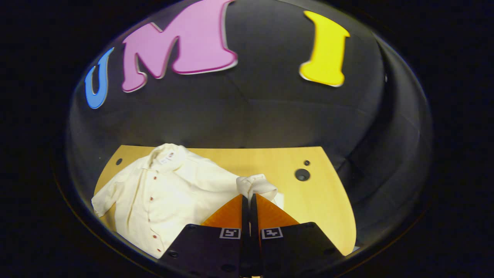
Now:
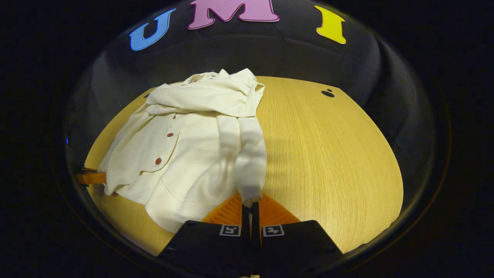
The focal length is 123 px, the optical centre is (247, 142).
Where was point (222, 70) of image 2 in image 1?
[180, 145]
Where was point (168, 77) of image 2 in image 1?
[132, 141]
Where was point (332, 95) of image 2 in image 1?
[307, 174]
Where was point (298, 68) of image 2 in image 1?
[269, 136]
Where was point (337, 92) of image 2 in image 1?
[315, 161]
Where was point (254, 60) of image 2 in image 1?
[213, 132]
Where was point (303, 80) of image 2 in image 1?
[277, 146]
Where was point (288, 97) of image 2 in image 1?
hidden
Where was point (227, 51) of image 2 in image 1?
[178, 123]
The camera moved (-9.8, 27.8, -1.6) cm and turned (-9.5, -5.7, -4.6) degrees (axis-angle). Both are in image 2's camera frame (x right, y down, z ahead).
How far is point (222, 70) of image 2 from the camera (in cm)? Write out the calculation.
Same point in image 1: (180, 145)
Lens distortion: too large to triangulate
Depth ≈ 44.5 cm
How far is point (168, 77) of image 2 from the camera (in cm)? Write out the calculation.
Same point in image 1: (132, 141)
Lens distortion: too large to triangulate
Depth ≈ 48.9 cm
